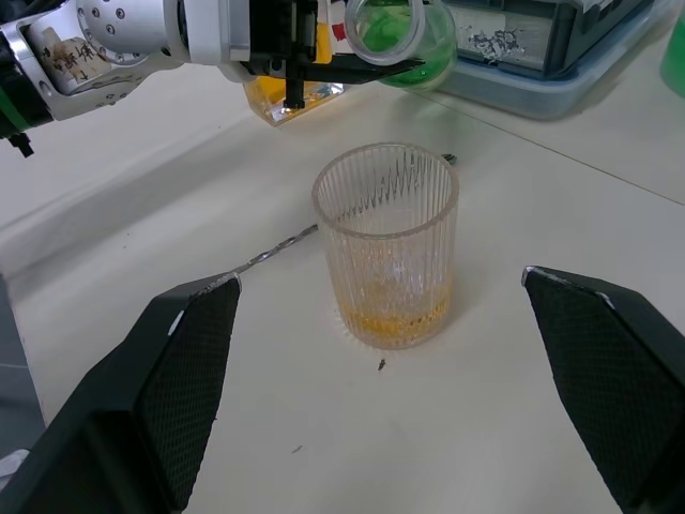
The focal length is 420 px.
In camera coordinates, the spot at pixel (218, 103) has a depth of 45.9 centimeters.
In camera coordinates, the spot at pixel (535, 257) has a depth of 26.6 centimeters.
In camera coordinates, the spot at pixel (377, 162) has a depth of 21.9 centimeters.
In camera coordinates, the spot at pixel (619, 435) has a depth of 7.0 centimeters.
